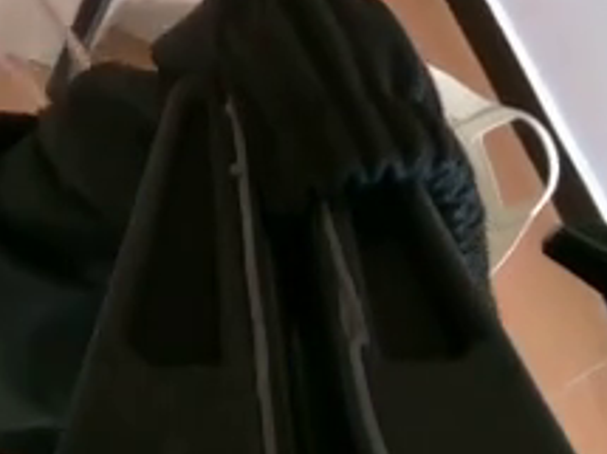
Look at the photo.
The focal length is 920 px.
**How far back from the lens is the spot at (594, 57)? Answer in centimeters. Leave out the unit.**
159.0

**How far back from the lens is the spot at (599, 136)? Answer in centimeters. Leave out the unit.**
164.5

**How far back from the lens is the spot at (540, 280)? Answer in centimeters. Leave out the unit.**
171.4

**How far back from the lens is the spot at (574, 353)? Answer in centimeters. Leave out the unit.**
169.9

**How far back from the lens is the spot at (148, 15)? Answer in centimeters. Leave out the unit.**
141.4

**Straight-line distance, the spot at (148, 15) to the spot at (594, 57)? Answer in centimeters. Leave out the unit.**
74.9

